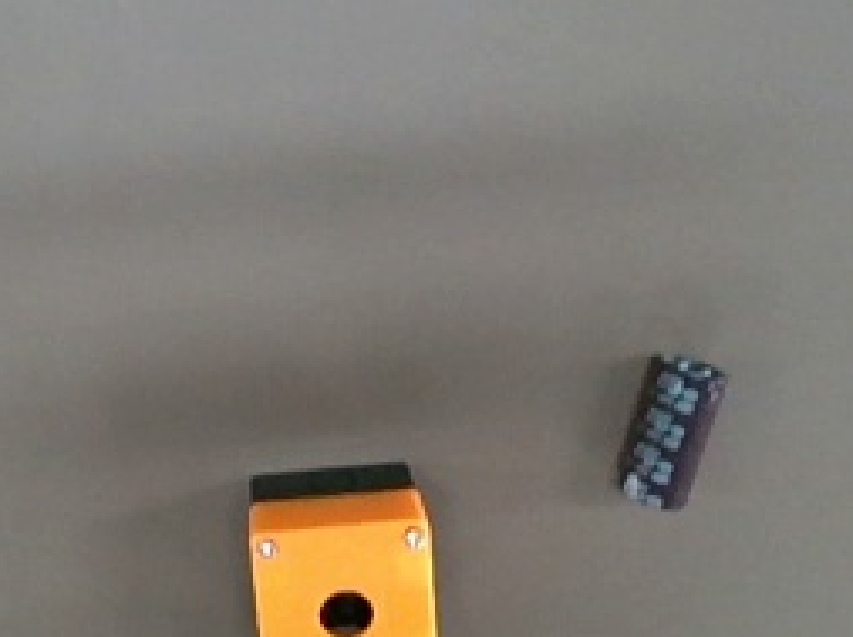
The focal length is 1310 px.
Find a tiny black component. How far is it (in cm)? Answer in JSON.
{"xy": [675, 433], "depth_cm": 54.9}
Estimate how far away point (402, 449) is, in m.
0.58
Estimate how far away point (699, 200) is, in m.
0.55
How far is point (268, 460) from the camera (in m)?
0.58
